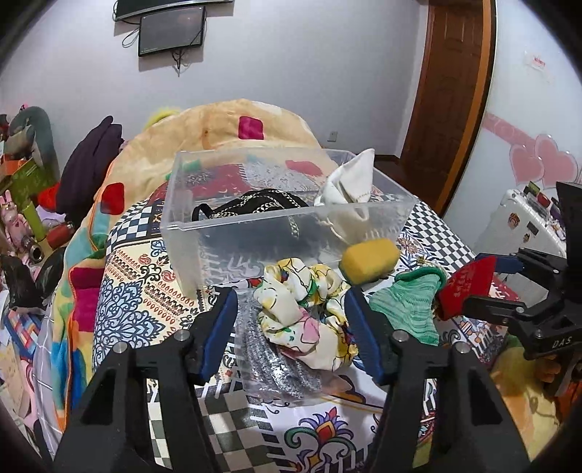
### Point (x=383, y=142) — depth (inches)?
About 78.9 in

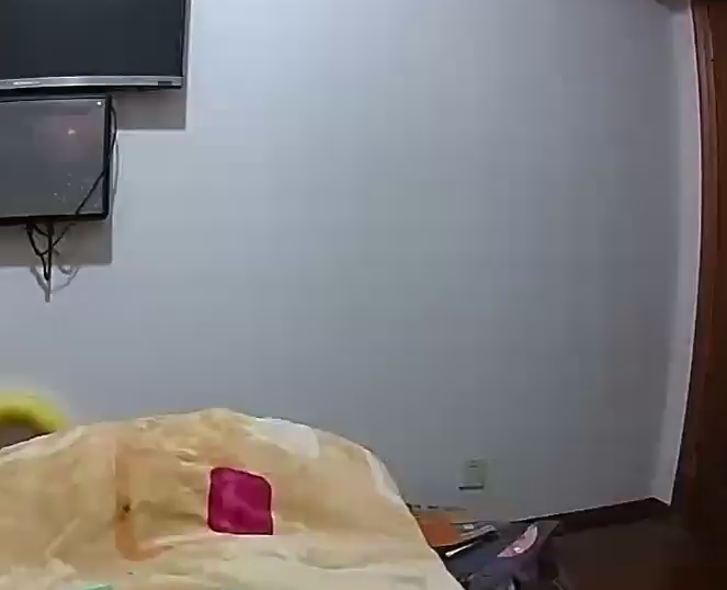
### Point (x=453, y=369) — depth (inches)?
About 75.4 in

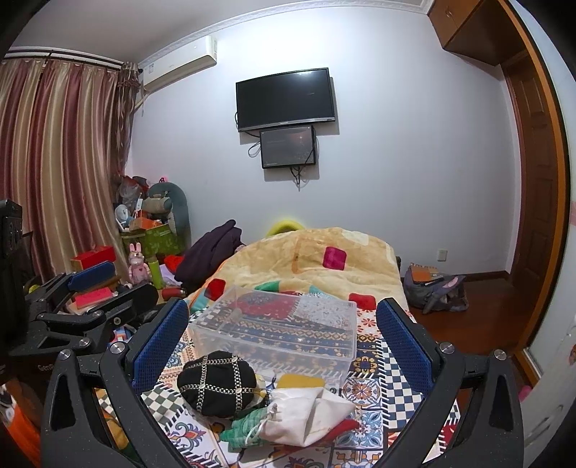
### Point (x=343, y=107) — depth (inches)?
About 54.3 in

